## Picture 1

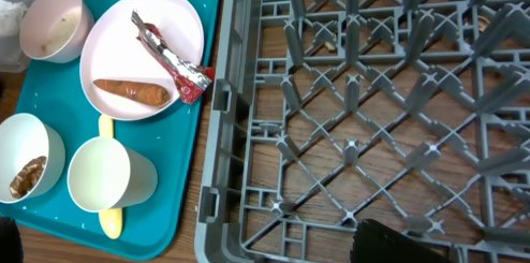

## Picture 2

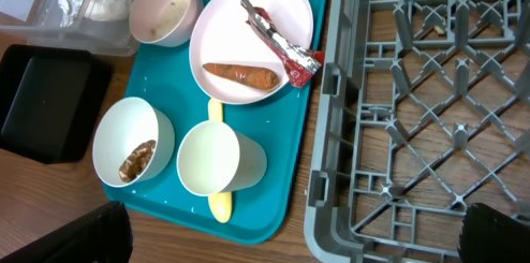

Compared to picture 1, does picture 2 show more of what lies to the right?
no
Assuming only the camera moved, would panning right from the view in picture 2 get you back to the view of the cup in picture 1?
yes
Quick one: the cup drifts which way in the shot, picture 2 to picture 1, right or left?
left
